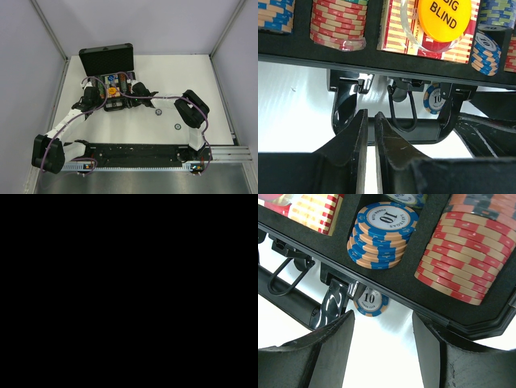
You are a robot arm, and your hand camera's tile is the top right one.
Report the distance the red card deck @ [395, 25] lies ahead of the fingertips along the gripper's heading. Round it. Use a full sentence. The fingertips would come level with the red card deck @ [395, 25] after a forward move of 5 cm.
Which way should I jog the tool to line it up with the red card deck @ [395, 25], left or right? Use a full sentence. Measured against the claw, the red card deck @ [395, 25] lies right.
